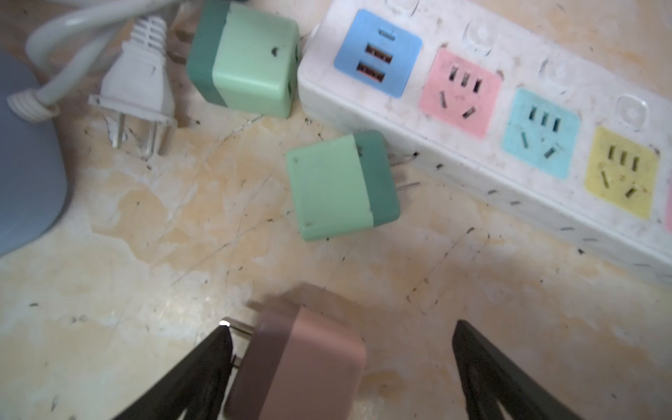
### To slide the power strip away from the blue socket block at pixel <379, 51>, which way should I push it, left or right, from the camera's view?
right

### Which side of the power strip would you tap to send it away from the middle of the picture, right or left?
left

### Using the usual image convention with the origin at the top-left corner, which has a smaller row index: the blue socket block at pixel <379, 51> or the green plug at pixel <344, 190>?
the blue socket block

